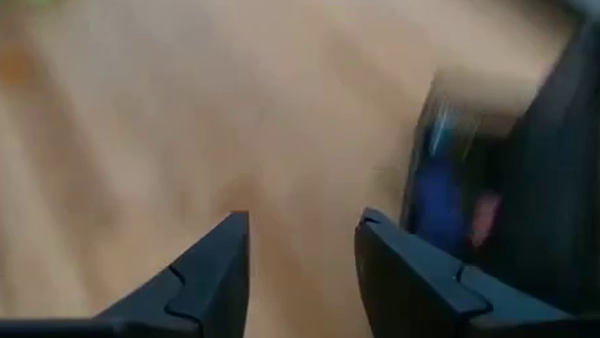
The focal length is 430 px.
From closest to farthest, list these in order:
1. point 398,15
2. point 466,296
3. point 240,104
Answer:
point 466,296
point 240,104
point 398,15

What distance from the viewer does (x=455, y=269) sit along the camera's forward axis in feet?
0.254

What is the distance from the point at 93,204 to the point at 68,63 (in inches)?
4.99

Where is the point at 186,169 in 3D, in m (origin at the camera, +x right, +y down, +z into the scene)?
(-0.075, 0.000, 0.283)

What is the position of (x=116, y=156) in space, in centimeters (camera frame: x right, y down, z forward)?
(-12.6, -0.9, 28.9)

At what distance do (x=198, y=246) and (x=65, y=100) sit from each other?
28.4 centimetres

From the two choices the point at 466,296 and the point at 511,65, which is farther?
the point at 511,65

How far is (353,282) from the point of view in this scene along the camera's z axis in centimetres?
25.1

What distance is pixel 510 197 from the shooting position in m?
0.252

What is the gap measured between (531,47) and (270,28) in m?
0.188

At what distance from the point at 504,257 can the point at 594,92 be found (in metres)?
0.104

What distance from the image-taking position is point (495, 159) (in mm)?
265

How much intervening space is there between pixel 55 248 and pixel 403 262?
25.4 centimetres

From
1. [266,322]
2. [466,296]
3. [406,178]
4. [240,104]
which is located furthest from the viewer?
[240,104]

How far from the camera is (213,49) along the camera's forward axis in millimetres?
325

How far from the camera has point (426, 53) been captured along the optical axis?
12.48 inches

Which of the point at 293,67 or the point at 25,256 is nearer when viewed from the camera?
the point at 25,256

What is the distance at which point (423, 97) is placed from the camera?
0.989 ft

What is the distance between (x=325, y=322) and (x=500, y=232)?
0.363ft

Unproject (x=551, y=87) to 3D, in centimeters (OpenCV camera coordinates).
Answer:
(11.7, -3.9, 21.0)

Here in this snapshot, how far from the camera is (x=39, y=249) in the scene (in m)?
0.262

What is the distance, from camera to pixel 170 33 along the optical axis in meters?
0.333
